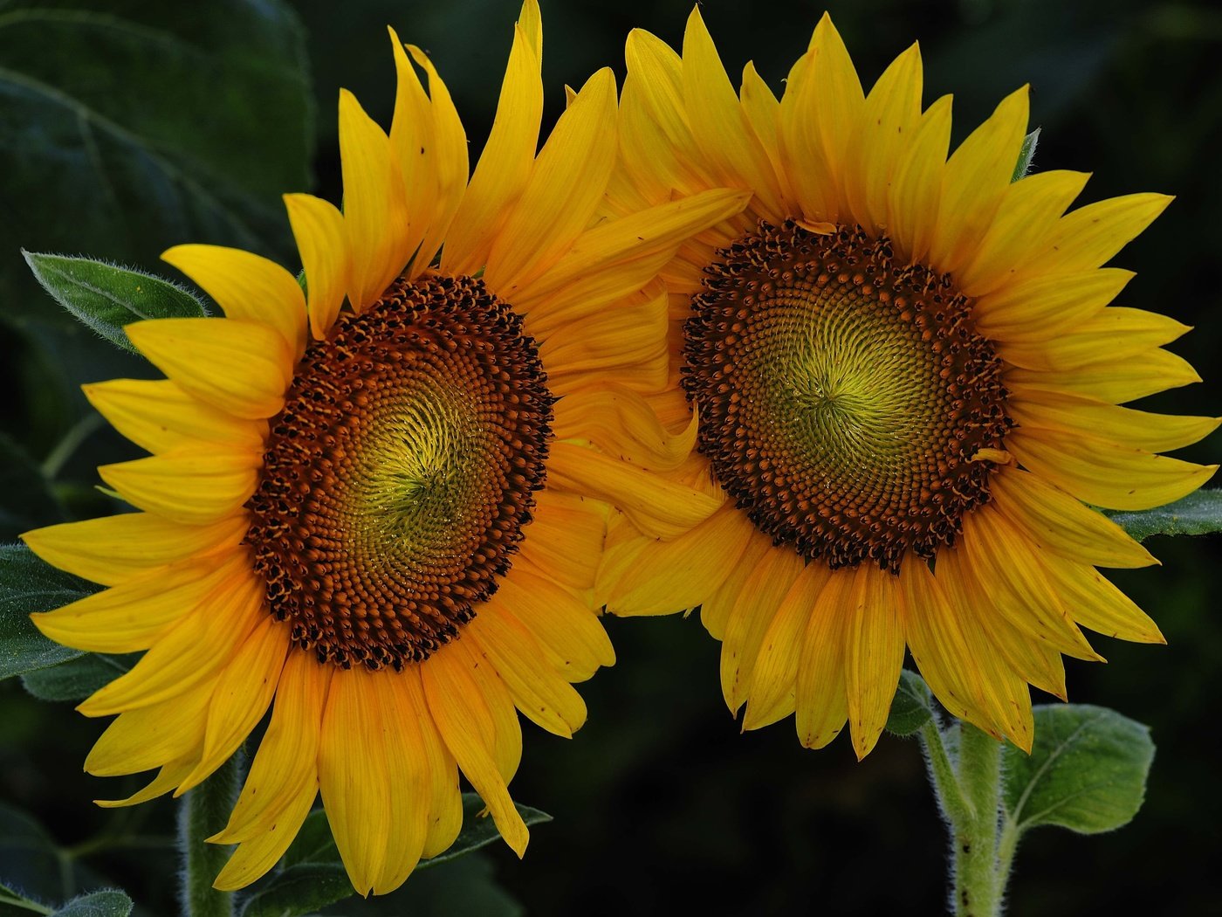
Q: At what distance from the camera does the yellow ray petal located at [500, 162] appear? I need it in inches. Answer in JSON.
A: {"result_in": 21.6}
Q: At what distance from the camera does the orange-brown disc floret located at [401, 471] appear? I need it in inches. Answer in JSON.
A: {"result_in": 21.5}
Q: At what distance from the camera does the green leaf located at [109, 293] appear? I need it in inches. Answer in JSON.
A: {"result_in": 20.3}
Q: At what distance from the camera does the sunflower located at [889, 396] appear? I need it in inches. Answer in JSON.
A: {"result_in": 22.5}
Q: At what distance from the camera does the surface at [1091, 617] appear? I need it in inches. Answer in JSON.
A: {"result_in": 21.7}
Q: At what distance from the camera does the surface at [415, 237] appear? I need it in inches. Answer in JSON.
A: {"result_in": 21.3}
